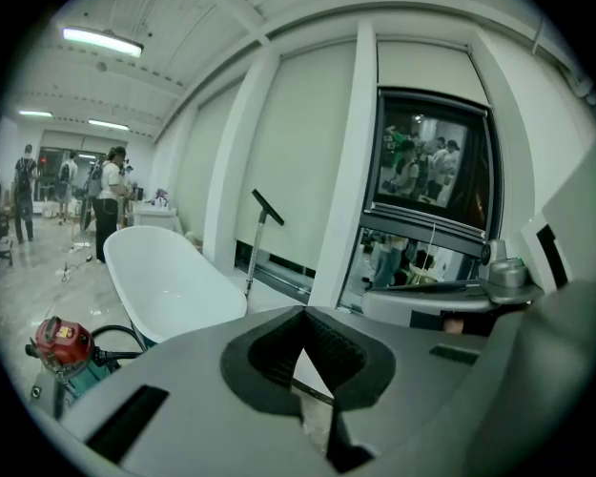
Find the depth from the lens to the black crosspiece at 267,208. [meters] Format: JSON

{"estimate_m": 0.791}

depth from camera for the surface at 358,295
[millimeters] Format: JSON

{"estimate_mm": 870}

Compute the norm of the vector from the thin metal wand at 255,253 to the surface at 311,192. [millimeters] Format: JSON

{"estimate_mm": 469}

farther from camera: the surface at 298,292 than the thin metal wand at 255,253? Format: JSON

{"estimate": true}

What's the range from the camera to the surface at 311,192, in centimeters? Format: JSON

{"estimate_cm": 79.4}

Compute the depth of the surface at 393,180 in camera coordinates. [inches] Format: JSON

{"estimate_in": 26.1}

